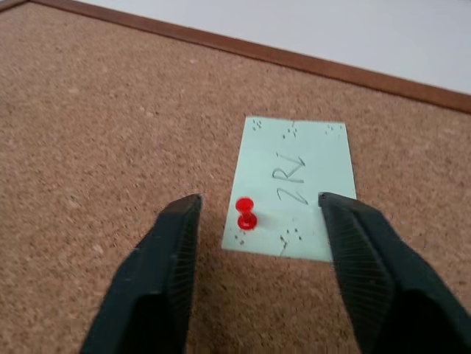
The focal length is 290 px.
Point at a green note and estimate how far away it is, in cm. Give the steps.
Pixel: (294, 186)
Endpoints: (233, 180), (356, 195)
Size in pixels = √((356 - 233)² + (195 - 180)²) = 124 px
True size ≈ 5.1 cm
Depth = focal length · true size / size in pixels = 290 · 5.1 / 124 = 11.9 cm
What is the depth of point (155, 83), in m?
0.17
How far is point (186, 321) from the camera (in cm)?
7.7
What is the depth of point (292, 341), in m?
0.09
